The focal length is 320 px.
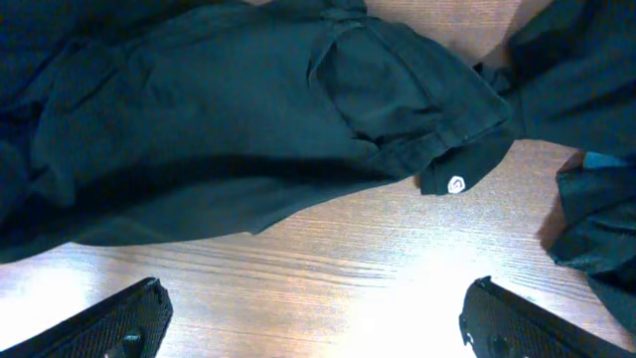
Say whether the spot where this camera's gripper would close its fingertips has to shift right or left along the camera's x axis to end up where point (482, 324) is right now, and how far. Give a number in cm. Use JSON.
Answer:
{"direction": "right", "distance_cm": 4.5}

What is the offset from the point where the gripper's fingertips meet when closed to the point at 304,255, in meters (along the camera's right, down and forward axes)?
(-0.011, 0.050, 0.261)

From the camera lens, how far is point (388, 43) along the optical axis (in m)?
0.293

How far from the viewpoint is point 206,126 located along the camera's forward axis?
0.339m

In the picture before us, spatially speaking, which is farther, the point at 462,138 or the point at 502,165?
the point at 502,165

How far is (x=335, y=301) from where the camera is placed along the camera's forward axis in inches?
14.11

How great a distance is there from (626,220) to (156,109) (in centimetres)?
46.0

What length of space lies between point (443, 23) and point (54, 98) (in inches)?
16.45

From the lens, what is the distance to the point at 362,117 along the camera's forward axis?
1.015 ft

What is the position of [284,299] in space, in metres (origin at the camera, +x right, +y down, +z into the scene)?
(-0.034, 0.137, 0.363)

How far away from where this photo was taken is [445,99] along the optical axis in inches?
11.40

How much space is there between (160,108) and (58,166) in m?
0.135

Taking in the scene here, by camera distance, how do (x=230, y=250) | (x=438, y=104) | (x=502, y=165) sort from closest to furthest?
1. (x=438, y=104)
2. (x=502, y=165)
3. (x=230, y=250)

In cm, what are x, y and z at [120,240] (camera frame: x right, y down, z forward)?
(-21.3, 6.8, 35.2)

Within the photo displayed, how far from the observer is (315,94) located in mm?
314

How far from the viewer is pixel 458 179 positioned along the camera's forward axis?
321mm

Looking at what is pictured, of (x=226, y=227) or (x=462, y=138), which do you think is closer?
(x=462, y=138)

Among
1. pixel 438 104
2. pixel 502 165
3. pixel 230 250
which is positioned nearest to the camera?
pixel 438 104

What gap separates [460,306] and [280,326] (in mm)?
200

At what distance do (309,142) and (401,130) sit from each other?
0.300ft

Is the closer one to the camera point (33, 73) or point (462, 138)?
point (462, 138)

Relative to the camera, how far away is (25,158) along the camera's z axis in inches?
14.04

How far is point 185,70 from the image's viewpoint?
1.074ft

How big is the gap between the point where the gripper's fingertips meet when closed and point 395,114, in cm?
24.5

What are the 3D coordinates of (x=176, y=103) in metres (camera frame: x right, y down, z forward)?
(-0.146, -0.078, 0.337)

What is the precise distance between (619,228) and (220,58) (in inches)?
15.87

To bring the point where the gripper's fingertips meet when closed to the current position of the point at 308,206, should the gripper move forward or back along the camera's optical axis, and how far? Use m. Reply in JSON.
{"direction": "forward", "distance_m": 0.233}
